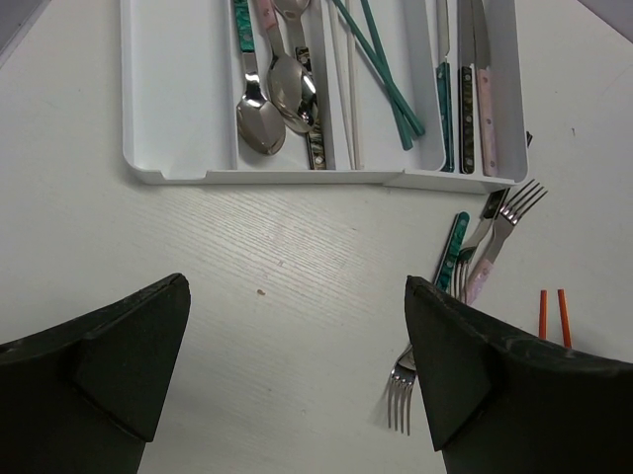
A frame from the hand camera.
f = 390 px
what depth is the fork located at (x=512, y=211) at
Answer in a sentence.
The distance from the camera to the fork located at (x=512, y=211) is 0.405 meters.

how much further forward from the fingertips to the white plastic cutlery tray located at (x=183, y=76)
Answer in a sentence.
Only counting the approach direction, the white plastic cutlery tray located at (x=183, y=76) is forward of the fingertip plane by 0.229 meters.

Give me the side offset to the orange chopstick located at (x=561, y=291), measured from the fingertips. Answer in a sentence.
To be in line with the orange chopstick located at (x=561, y=291), the fingertips should slide 0.276 meters right.

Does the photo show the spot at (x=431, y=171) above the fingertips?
Yes.

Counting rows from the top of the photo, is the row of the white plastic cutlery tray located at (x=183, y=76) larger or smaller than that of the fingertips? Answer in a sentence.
The row number is smaller for the white plastic cutlery tray located at (x=183, y=76).

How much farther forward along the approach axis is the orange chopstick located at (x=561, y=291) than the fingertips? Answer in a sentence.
In the pointing direction, the distance still to close between the jaws and the orange chopstick located at (x=561, y=291) is 0.140 meters.

